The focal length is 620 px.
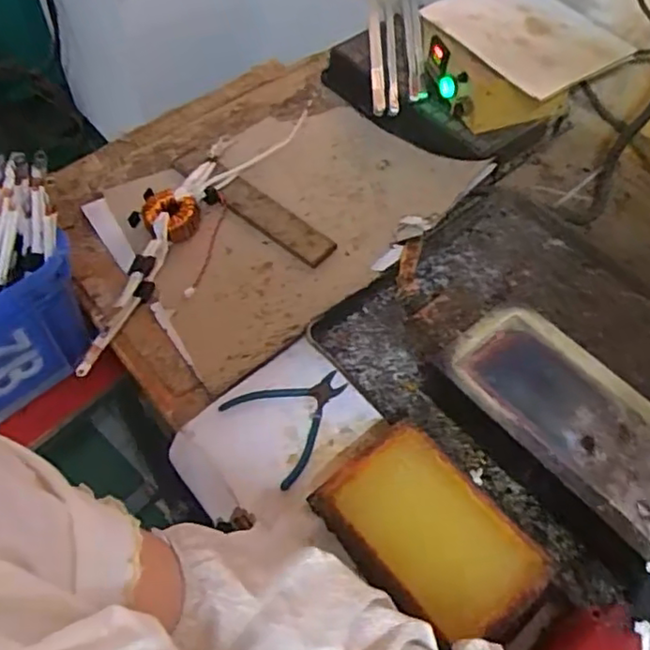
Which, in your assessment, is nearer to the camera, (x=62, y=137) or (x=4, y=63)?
(x=4, y=63)

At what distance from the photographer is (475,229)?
0.914 meters

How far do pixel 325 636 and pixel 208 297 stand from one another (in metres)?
0.550

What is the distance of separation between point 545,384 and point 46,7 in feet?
5.515

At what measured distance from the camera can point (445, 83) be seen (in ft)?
3.192

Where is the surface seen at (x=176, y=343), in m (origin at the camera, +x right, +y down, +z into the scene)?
(-0.197, 0.025, 0.819)

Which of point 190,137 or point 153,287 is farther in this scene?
point 190,137

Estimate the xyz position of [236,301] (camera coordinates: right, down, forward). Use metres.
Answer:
(-0.123, -0.033, 0.860)

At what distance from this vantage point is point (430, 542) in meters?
0.613

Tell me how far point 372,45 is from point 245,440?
718 mm

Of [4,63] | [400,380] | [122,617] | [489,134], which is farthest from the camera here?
[4,63]

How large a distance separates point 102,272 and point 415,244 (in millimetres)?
447

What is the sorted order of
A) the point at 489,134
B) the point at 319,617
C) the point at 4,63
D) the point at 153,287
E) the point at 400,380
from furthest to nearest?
1. the point at 4,63
2. the point at 489,134
3. the point at 153,287
4. the point at 400,380
5. the point at 319,617

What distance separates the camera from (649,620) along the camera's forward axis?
0.419 meters

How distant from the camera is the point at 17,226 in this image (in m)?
0.723

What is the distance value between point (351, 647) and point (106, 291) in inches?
25.16

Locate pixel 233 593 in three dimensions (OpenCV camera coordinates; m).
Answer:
(-0.053, 0.154, 0.355)

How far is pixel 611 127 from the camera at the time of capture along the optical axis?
103.3cm

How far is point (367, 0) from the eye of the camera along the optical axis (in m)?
1.231

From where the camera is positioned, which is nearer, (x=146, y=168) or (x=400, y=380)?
(x=400, y=380)

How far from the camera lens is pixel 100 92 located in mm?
1865

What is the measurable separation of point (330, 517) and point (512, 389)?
0.771 feet

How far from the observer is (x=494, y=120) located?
950 millimetres
